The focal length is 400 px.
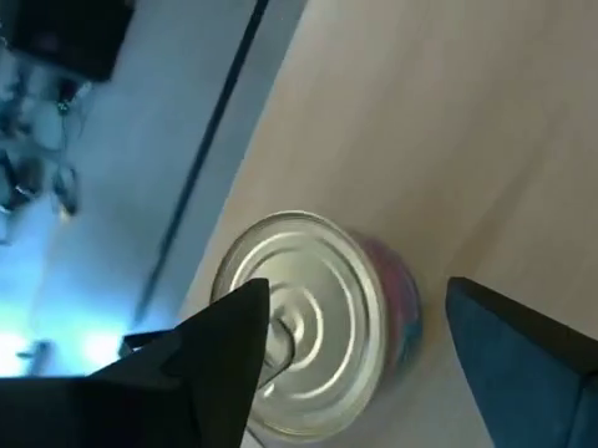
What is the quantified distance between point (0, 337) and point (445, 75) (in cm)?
368.8

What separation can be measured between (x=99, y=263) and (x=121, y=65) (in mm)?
1149

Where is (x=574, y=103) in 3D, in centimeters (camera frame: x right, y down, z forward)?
(10.2, -4.5, 14.2)

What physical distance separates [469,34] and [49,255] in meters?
3.052

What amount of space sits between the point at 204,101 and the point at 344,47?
72.31 inches

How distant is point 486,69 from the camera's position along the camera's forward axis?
0.162 metres

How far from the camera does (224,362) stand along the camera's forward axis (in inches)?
2.85

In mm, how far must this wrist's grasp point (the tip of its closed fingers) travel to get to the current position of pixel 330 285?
36

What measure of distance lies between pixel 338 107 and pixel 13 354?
135.64 inches

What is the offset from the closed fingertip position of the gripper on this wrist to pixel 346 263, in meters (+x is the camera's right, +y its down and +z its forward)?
(0.000, -0.006, 0.034)

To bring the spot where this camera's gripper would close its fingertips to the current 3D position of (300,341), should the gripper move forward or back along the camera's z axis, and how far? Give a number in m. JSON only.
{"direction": "forward", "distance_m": 0.038}

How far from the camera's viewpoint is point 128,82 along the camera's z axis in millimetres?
2341

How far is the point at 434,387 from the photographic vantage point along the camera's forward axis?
16.3cm

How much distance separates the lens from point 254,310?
8.9 centimetres

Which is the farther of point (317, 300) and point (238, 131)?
point (238, 131)

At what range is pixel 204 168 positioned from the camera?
1.872 metres

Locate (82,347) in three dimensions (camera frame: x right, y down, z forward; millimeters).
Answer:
(-1211, 699, 2336)

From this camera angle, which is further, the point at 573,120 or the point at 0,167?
the point at 0,167

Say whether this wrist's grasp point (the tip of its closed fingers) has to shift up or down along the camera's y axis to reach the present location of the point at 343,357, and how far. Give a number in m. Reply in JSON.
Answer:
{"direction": "down", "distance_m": 0.027}

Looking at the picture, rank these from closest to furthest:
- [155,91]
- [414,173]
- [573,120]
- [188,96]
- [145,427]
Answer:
[145,427], [573,120], [414,173], [188,96], [155,91]

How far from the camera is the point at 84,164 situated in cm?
254.4

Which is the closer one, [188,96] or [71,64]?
[188,96]

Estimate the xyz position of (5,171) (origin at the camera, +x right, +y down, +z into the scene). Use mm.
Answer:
(-2047, -370, 2949)

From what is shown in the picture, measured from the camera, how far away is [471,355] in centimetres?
8.9

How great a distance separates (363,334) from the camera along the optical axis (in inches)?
5.42

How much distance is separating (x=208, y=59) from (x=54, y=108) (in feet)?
5.002

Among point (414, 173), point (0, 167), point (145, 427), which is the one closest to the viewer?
point (145, 427)
